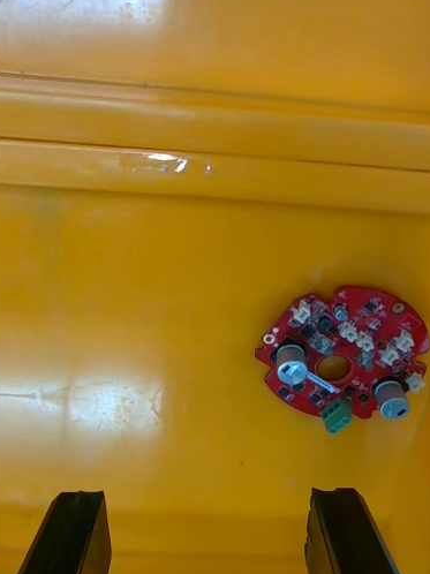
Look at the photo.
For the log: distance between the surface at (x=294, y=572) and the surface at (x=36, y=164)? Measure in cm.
31.7 centimetres.
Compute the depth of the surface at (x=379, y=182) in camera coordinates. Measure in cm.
15.9 centimetres.
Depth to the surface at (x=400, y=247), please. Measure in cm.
23.8 centimetres.
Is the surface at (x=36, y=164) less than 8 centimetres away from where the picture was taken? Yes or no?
No.
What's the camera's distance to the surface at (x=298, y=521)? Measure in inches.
12.3 inches.
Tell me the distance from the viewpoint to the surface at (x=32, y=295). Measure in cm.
24.1 centimetres.
